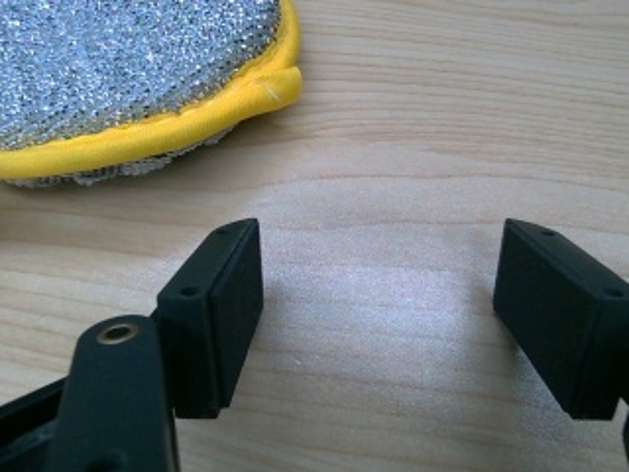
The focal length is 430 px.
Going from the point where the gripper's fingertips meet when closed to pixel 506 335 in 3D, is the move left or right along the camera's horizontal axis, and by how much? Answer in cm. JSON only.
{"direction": "right", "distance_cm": 3.1}

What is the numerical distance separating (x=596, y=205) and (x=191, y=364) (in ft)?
0.38

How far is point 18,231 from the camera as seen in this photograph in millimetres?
124

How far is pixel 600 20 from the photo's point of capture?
15.7 cm

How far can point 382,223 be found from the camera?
0.392 feet

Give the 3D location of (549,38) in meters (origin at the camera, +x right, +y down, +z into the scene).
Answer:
(0.088, -0.074, 0.153)

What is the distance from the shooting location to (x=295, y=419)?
0.10 metres

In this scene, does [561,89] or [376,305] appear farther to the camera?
[561,89]

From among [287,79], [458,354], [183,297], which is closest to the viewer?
[183,297]

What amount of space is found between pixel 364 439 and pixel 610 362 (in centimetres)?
5.3

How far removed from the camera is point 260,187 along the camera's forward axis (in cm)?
12.7

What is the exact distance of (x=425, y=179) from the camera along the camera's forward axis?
0.412 ft

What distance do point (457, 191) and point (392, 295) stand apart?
3.8 centimetres

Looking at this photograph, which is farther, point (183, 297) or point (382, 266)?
point (382, 266)

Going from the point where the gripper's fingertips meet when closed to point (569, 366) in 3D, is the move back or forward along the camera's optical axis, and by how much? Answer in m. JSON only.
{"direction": "back", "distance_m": 0.043}

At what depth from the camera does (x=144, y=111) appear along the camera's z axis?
10.9cm

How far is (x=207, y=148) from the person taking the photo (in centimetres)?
13.5

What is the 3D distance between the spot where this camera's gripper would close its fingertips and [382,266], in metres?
0.003

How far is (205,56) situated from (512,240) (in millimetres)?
89

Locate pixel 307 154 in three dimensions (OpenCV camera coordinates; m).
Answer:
(-0.002, -0.025, 0.132)

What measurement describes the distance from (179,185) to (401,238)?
0.07 metres

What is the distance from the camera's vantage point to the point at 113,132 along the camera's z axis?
108mm

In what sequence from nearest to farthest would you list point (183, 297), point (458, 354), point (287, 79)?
point (183, 297), point (458, 354), point (287, 79)

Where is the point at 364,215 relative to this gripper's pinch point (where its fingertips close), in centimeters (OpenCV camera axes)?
(-0.3, -1.2, 0.9)

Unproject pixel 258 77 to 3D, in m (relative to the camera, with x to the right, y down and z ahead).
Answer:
(-0.015, -0.044, 0.120)

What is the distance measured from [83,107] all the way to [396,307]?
0.09 m

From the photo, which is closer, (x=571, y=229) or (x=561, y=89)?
(x=571, y=229)
